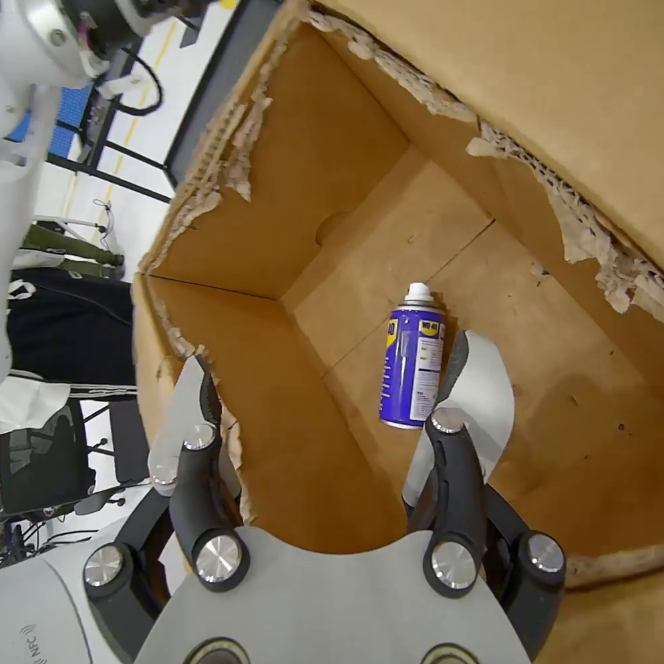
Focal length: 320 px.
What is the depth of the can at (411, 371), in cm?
24.8
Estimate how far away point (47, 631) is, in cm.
25.0
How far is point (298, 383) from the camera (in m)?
0.31
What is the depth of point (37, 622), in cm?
25.1
